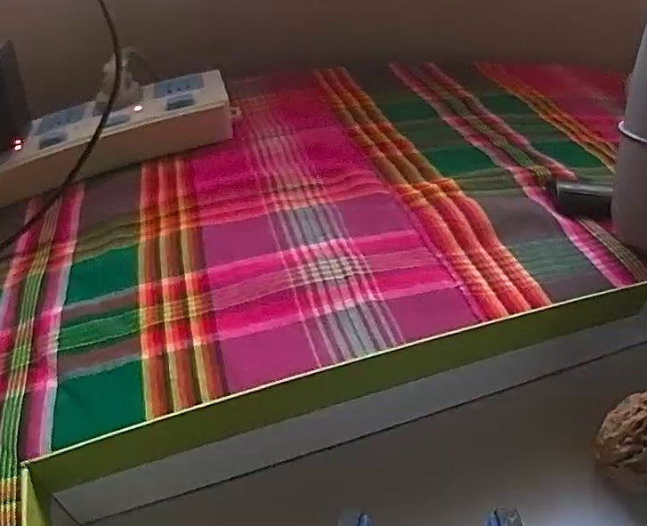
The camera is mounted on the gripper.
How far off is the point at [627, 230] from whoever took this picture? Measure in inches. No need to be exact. about 9 inches
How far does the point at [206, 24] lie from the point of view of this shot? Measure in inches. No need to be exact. about 17 inches
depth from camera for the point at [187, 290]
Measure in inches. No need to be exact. about 9 inches
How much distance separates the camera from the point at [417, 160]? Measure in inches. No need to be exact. about 12 inches
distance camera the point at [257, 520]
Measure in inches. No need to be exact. about 6 inches
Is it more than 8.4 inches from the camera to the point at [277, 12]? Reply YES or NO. YES
